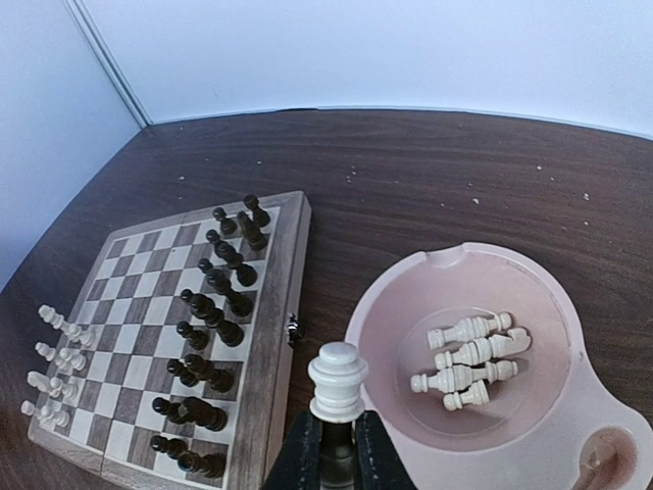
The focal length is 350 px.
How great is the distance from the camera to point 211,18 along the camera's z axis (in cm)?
47.8

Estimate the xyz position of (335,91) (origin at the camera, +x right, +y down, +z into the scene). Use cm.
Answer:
(0.6, -23.3, 50.2)

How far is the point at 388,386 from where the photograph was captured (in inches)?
7.86

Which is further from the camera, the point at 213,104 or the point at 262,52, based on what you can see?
the point at 213,104

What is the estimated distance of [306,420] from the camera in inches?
3.27

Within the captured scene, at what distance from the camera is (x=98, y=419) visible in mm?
223

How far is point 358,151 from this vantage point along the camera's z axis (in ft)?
1.312

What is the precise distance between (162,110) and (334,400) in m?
0.842

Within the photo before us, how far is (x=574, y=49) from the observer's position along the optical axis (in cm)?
29.0

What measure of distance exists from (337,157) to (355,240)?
0.137 meters

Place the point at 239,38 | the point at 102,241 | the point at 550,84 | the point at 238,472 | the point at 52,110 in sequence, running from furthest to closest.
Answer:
the point at 52,110, the point at 239,38, the point at 102,241, the point at 550,84, the point at 238,472

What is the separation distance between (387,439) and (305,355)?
182 mm

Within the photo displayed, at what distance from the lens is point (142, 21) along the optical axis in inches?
20.90

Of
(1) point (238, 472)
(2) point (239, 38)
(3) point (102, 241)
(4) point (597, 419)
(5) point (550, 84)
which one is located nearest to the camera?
(4) point (597, 419)

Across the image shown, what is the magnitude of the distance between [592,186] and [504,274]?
0.581 ft

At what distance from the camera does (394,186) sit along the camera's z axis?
34.3cm

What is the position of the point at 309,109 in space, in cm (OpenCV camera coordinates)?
(-3.4, -20.7, 51.6)

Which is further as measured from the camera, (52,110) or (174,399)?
(52,110)

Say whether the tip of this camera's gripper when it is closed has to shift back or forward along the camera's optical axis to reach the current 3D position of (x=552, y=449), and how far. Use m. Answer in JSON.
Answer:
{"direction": "forward", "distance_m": 0.027}

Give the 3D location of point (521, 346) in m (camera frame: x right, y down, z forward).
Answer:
(0.122, 0.067, 0.192)

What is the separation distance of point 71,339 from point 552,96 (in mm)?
629

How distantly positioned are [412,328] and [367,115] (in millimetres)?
324

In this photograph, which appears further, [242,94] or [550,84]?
[242,94]

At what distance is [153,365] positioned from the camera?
0.247m

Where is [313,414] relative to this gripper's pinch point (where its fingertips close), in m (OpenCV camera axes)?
(-0.006, -0.008, -0.007)

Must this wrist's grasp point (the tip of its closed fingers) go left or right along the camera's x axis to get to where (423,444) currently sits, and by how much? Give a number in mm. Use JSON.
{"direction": "right", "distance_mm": 44}

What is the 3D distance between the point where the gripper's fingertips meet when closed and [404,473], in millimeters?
35
